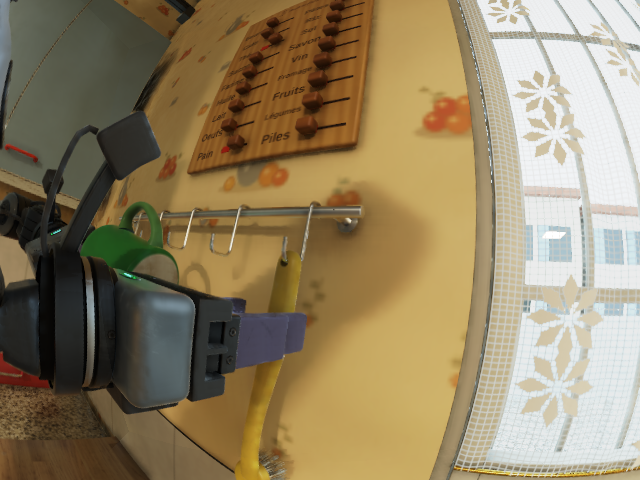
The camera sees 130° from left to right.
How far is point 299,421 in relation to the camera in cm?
26.2

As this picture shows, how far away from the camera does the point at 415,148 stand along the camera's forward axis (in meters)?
0.279

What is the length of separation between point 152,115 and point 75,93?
296 mm

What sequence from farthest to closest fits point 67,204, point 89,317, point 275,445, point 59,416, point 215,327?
1. point 67,204
2. point 59,416
3. point 275,445
4. point 215,327
5. point 89,317

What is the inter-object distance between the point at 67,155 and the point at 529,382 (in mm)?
367

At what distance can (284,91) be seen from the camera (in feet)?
1.299

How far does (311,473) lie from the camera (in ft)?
0.776

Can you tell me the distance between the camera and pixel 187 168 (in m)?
0.503

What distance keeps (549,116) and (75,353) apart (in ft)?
1.445

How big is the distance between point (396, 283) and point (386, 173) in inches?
4.57

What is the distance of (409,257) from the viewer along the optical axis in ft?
0.836

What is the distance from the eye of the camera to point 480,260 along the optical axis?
0.264 meters

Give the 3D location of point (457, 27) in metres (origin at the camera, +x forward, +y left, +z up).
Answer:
(0.341, -0.231, 0.357)

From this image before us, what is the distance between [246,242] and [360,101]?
0.763ft

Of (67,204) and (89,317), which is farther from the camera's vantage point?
(67,204)

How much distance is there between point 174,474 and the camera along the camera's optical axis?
32.9 cm

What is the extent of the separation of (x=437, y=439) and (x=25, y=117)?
1.129 m

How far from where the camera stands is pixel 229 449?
29.4 cm

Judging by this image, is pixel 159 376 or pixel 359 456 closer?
pixel 159 376

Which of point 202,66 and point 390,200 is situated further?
point 202,66

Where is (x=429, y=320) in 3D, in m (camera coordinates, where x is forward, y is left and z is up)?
(0.230, -0.097, -0.071)

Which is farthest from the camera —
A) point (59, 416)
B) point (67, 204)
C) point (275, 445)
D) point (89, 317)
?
point (67, 204)

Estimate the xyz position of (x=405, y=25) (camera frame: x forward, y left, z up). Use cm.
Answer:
(33.1, -13.0, 32.7)
